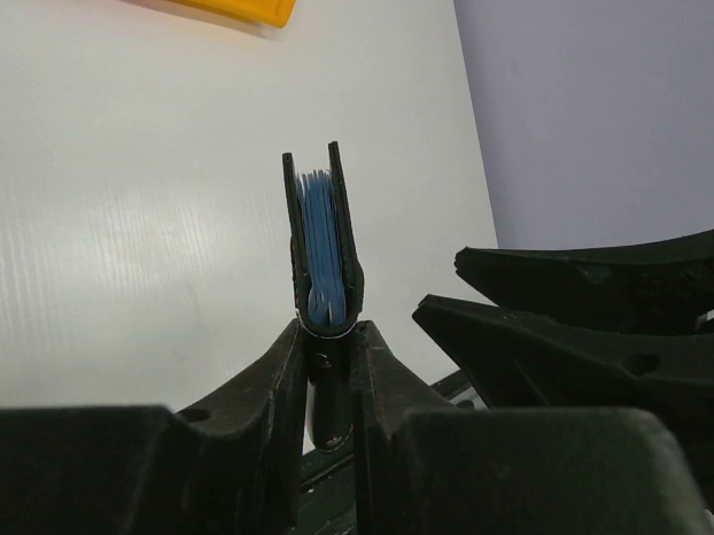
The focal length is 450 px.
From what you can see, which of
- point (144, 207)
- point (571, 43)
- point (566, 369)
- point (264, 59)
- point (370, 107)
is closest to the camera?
point (566, 369)

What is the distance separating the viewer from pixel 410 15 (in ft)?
2.194

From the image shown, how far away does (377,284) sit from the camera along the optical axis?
0.547 metres

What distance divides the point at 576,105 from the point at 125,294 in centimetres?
66.7

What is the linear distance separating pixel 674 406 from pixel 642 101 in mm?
649

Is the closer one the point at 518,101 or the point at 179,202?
the point at 179,202

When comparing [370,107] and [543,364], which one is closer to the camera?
[543,364]

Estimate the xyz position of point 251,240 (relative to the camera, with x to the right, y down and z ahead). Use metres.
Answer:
(-0.101, -0.026, 0.433)

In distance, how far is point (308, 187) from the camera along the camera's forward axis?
139 mm

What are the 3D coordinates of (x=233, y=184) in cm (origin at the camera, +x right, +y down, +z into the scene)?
(-11.7, -7.9, 42.7)

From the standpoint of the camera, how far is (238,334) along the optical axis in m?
0.410

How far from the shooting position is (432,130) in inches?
26.43

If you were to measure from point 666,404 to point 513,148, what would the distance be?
0.706 m

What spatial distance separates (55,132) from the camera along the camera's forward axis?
32.8 cm

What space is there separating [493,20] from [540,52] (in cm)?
10.6

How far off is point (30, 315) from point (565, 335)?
1.088 ft

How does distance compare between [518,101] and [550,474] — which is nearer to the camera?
[550,474]

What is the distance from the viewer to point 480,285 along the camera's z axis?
200mm

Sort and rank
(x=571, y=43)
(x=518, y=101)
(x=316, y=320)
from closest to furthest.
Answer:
(x=316, y=320) < (x=571, y=43) < (x=518, y=101)

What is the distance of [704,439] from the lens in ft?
0.375

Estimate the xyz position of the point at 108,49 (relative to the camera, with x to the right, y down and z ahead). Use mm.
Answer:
(-200, -175, 361)

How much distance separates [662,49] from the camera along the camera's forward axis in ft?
1.947

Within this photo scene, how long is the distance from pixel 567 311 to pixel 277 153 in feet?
1.172
